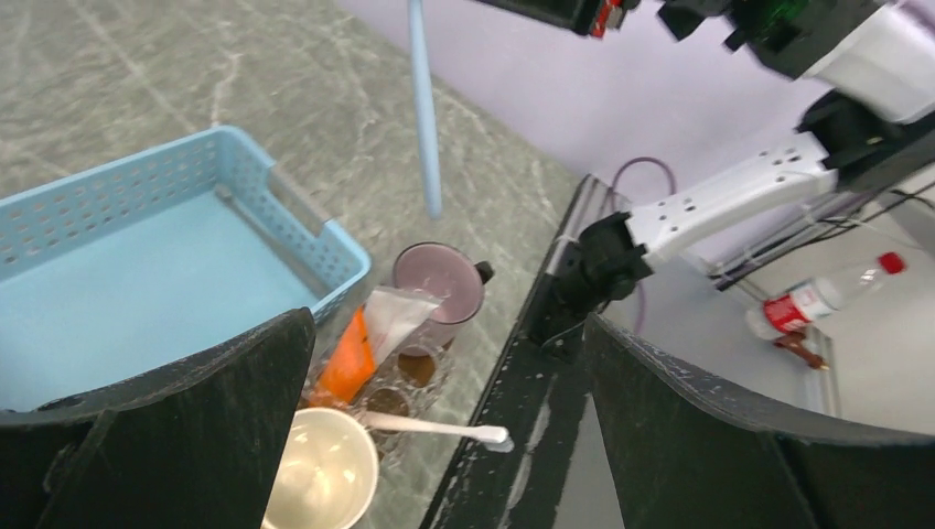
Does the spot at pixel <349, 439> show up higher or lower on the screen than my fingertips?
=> In the frame, the spot at pixel <349, 439> appears lower than the fingertips.
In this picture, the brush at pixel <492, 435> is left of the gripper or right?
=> The brush at pixel <492, 435>? right.
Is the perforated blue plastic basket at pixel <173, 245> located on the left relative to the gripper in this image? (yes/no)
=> yes
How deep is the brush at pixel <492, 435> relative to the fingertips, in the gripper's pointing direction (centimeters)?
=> The brush at pixel <492, 435>: 2.7 cm.
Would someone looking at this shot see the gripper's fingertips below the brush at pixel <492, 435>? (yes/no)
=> No.
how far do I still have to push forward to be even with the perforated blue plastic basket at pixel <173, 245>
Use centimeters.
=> Approximately 22.7 cm.
